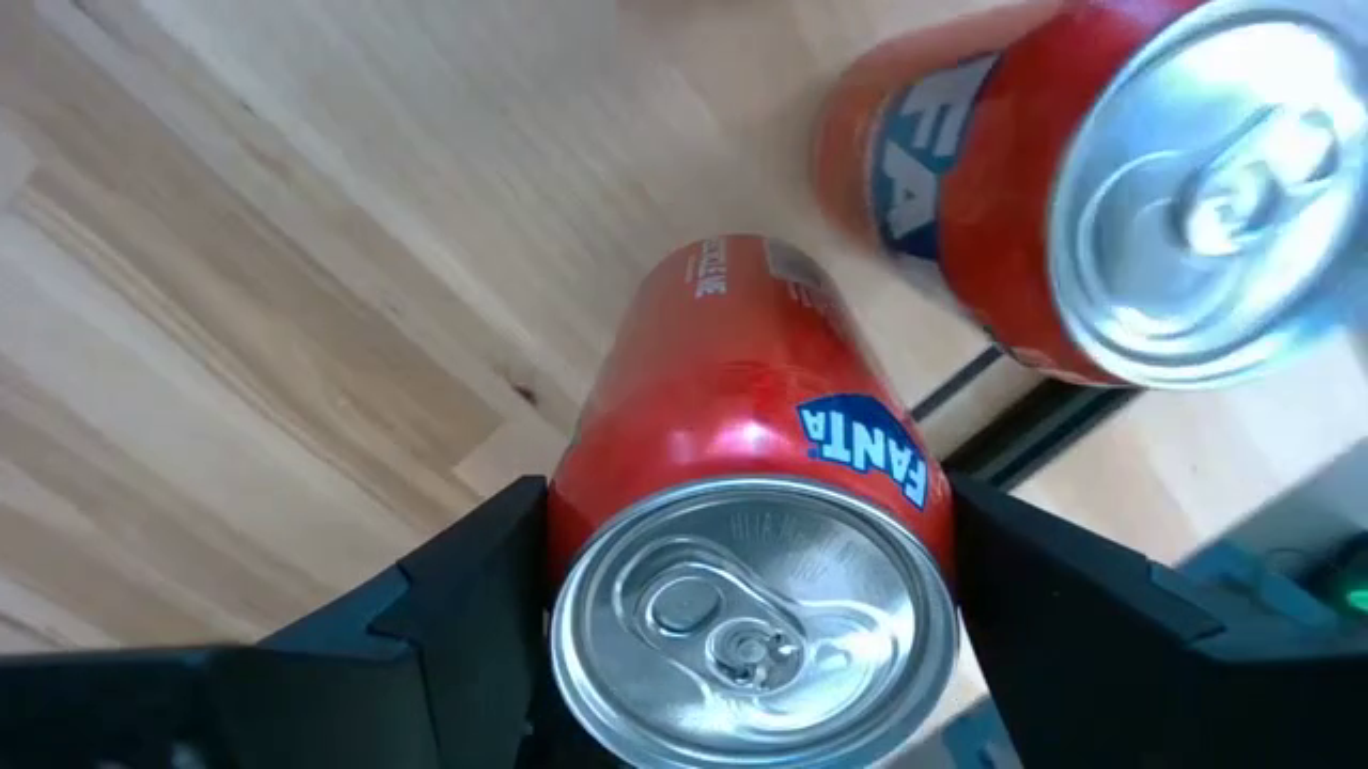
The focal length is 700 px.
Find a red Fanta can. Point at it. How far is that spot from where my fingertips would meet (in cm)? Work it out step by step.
Where the fingertips would meet: at (764, 504), depth ≈ 10.9 cm
Red Fanta can: at (749, 532), depth ≈ 8.2 cm
Forward = object depth − fingertip depth = 8.2 − 10.9 = -2.7 cm
Right of the fingertips ≈ -0.4 cm
Down from the fingertips ≈ -0.1 cm
Distance = √(forward² + right² + down²) = √((-2.7)² + (-0.4)² + (-0.1)²) = 2.7 cm
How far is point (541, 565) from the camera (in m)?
0.091
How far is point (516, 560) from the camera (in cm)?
8.1
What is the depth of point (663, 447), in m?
0.084
